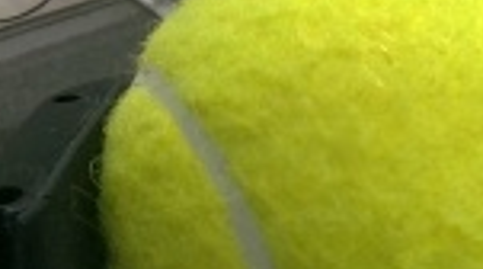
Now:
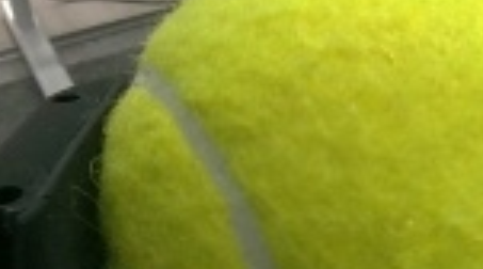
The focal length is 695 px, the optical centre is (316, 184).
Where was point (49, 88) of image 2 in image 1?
out of view
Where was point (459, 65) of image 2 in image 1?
moved
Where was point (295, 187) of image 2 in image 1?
moved
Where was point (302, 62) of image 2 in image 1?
moved
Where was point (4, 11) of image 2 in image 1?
out of view
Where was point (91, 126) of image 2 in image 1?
on the gripper
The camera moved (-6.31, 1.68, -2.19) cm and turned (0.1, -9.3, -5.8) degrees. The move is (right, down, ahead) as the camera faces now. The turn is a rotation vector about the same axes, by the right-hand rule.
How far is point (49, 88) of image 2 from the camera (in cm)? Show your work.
Same point in image 1: out of view, so can't triangulate
Depth ≈ 152.6 cm
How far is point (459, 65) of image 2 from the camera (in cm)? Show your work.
Same point in image 1: it moved, so can't triangulate
Depth ≈ 7.1 cm
